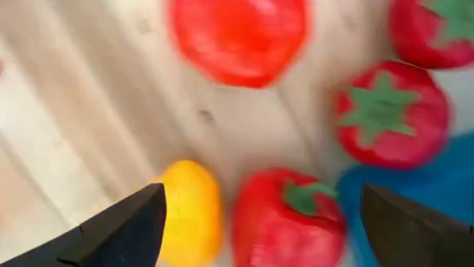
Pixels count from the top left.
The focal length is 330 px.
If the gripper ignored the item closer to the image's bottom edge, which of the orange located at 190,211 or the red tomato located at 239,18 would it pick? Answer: the red tomato
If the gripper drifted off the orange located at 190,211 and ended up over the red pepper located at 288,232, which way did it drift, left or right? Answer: right
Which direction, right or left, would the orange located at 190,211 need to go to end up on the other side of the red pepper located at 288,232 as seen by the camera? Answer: right
